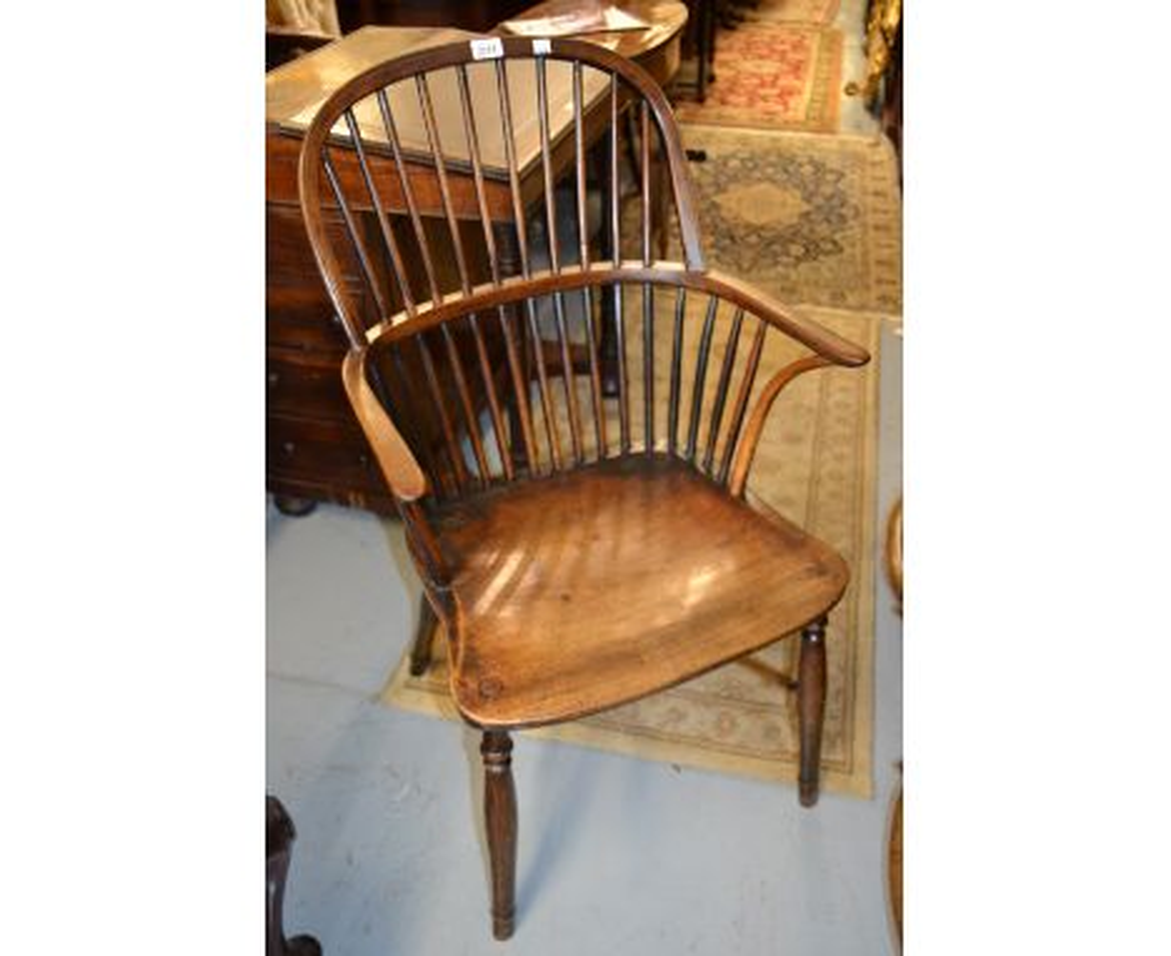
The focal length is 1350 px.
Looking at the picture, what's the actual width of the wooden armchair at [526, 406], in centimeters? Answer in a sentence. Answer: The real width of the wooden armchair at [526, 406] is roughly 64.6 cm.
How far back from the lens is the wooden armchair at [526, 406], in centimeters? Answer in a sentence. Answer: The estimated depth of the wooden armchair at [526, 406] from the camera is 182.8 cm.
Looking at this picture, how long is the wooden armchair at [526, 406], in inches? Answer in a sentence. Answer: The overall length of the wooden armchair at [526, 406] works out to 43.4 in.
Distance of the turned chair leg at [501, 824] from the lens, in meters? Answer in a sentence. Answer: The turned chair leg at [501, 824] sits 1.614 m from the camera.
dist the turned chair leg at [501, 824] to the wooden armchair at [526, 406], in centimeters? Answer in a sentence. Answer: The distance separating the turned chair leg at [501, 824] and the wooden armchair at [526, 406] is roughly 55.5 cm.
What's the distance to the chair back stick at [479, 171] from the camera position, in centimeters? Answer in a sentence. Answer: From the viewpoint of this photo, the chair back stick at [479, 171] is 169.5 cm away.
